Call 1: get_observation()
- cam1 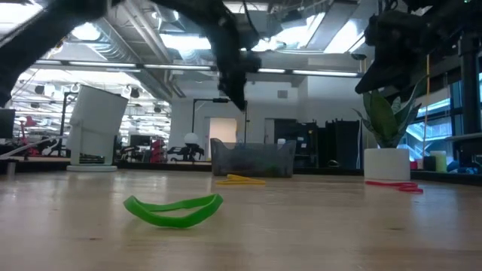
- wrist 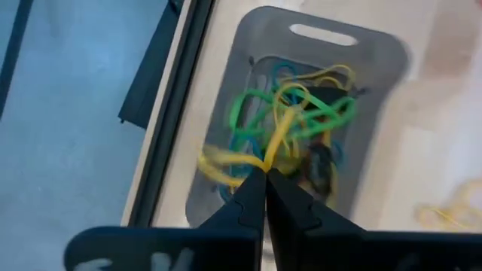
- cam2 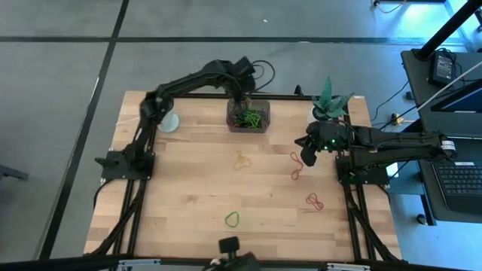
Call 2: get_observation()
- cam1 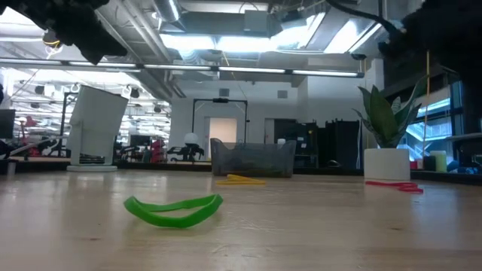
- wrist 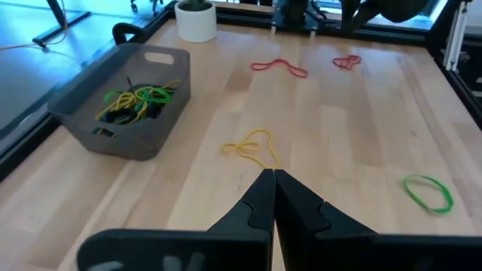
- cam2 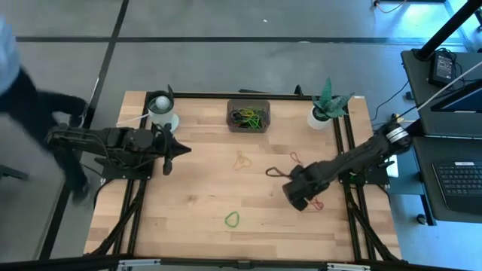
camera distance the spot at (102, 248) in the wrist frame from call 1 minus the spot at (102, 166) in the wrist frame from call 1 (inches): -33.5
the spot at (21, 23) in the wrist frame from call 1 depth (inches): 37.7
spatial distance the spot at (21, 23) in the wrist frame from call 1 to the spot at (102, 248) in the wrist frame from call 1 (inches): 52.9
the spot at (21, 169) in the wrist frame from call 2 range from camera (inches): 13.3
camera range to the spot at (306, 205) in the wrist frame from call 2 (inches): 2.8
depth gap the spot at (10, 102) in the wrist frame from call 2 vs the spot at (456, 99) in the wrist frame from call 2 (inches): 50.9
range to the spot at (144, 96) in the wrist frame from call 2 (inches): 15.9
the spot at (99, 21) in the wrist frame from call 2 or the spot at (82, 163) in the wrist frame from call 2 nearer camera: spot at (82, 163) in the wrist frame from call 2
